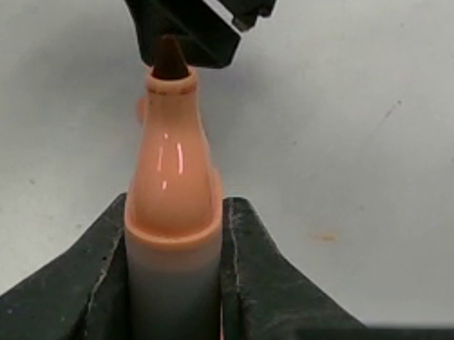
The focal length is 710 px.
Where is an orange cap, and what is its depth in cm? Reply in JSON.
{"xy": [174, 194], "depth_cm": 9.8}
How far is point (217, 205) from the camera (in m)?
0.10
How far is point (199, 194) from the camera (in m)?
0.10
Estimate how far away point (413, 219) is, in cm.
42.9
